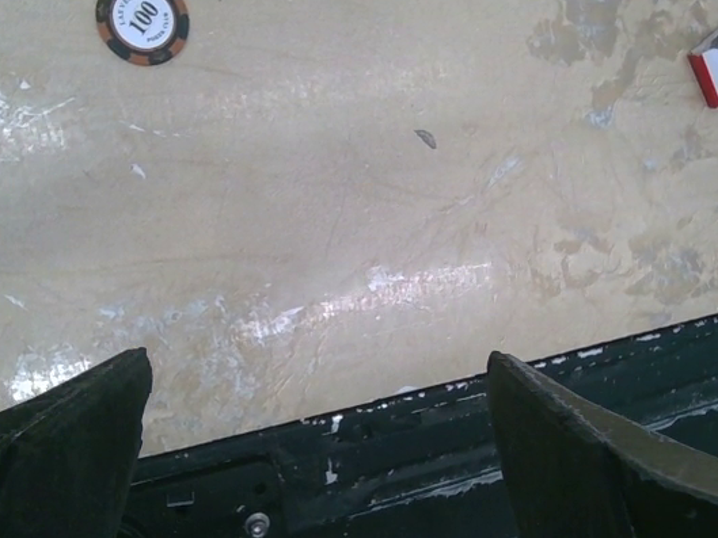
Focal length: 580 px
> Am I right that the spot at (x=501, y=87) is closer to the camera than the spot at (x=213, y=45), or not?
no
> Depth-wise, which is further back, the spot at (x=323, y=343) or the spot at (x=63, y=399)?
spot at (x=323, y=343)
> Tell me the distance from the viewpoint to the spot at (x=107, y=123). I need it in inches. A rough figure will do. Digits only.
10
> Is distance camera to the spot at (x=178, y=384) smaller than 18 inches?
yes
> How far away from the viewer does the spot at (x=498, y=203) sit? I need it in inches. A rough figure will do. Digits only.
13
